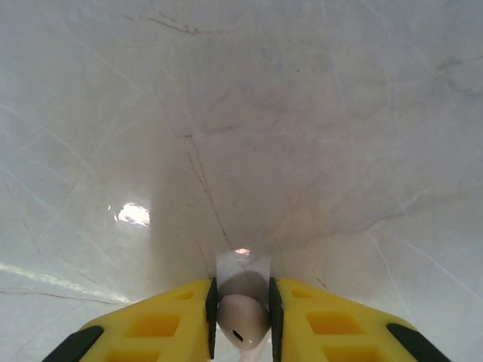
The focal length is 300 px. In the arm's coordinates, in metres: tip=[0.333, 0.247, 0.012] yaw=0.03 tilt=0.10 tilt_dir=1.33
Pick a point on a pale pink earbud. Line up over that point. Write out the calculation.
Pale pink earbud: at (241, 323)
Where the gripper would land: (242, 293)
Error right in the image ≈ -0.001 m
Error up in the image ≈ -0.004 m
Image right, in the arm's axes = (cos(yaw), sin(yaw)) = (cos(0.03), sin(0.03)) = (1.000, 0.030)
Image up, in the arm's axes = (-sin(yaw), cos(yaw)) = (-0.030, 1.000)
Move = error right × image right + error up × image up = -0.001 × (1.000, 0.030) + (-0.004) × (-0.030, 1.000) = (-0.001, -0.004) m
Target = tip + move = (0.333, 0.247) + (-0.001, -0.004) = (0.332, 0.243) m
Length of the move = √((-0.001)² + (-0.004)²) = 0.004 m
Lined up before the move (within 0.02 m)? 0.004 < 0.02, so yes
